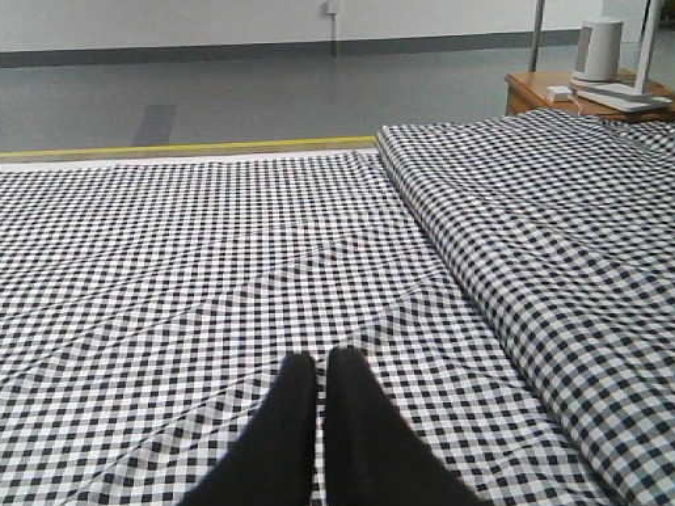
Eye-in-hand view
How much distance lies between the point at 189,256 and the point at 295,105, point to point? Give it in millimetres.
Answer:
~2746 millimetres
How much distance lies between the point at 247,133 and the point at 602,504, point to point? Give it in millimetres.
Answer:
~2859 millimetres
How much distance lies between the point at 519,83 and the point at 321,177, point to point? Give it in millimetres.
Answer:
~988 millimetres
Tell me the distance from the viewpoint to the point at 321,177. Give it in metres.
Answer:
~1.384 metres
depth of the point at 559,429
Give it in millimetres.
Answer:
~719 millimetres
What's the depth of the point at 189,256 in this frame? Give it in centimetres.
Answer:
~108.4 centimetres
